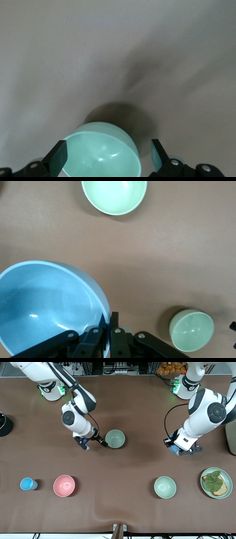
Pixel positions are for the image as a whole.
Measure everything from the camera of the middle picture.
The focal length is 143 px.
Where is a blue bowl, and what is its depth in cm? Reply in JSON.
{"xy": [44, 306], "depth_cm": 18.1}
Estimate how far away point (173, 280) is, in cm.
42.4
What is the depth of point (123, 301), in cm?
41.5
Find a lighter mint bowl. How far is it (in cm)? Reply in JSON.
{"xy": [114, 195], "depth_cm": 33.6}
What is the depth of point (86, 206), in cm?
34.3
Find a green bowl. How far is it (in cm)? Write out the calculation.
Location: (192, 329)
Edges: (170, 337), (213, 322)
Apparent span = √((213 - 170)² + (337 - 322)²) = 46 px
Real span ≈ 13.7 cm
Distance from the camera = focal length · real span / apparent span = 143 · 13.7 / 46 = 42.6 cm
